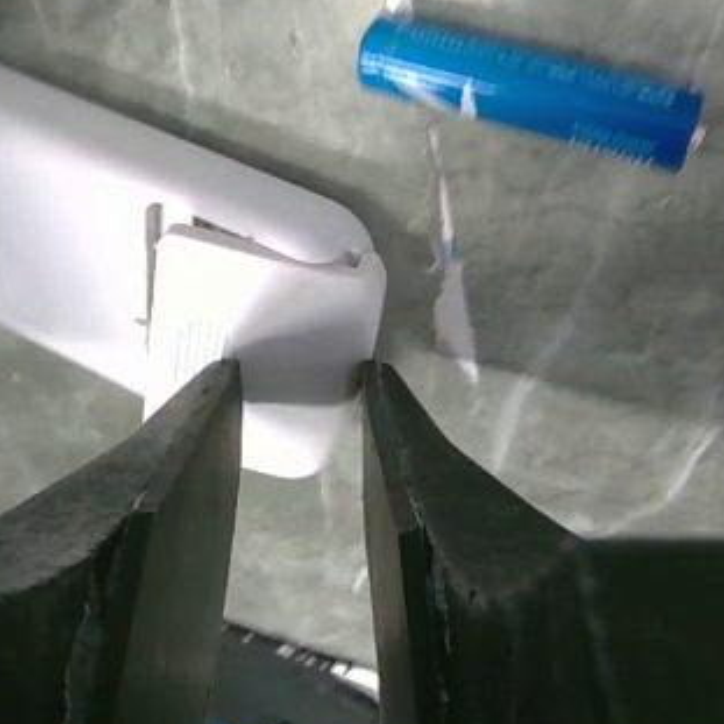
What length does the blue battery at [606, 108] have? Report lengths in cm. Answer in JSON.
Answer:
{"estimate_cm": 4.2}
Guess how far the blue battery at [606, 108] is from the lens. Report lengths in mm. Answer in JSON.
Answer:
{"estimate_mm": 110}
